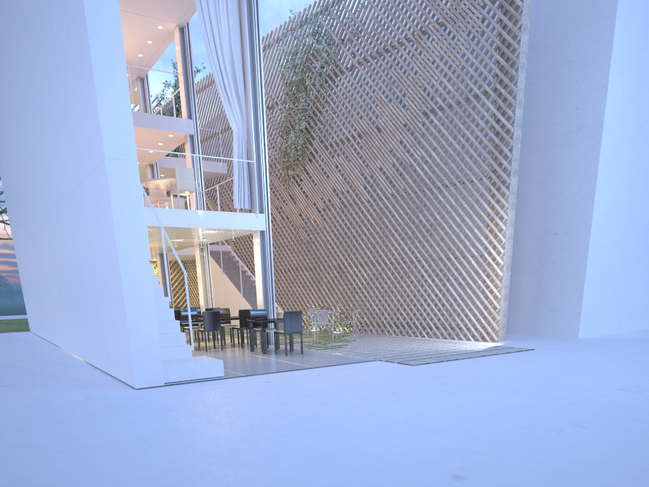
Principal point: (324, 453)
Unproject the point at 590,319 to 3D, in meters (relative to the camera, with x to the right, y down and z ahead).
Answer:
(3.06, -1.54, 6.01)

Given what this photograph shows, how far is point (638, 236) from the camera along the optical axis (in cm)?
615

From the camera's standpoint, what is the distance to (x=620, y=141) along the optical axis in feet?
18.2

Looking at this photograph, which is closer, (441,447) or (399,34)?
(441,447)

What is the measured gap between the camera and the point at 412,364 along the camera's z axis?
4.25 m

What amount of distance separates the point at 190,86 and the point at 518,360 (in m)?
5.58

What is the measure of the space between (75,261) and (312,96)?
14.8ft

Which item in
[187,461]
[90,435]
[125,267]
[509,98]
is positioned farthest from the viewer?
[509,98]

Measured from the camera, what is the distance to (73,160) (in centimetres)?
380

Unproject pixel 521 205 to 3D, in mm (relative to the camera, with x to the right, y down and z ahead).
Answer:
(2361, -2976, 6257)

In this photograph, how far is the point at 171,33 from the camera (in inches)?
260

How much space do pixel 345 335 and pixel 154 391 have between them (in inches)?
153

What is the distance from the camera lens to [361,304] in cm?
717

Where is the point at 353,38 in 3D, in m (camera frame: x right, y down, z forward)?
(0.36, -5.03, 6.33)

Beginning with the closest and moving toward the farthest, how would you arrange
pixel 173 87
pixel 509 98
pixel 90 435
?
pixel 90 435 → pixel 509 98 → pixel 173 87

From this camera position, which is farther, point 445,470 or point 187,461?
point 187,461

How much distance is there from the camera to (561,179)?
5.80 metres

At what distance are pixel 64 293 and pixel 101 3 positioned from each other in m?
2.97

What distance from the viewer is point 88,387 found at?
3641mm

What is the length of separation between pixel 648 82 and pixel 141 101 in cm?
684

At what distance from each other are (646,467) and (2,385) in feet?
13.4

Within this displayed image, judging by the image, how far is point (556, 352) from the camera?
4778 mm

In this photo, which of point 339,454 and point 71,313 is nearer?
point 339,454
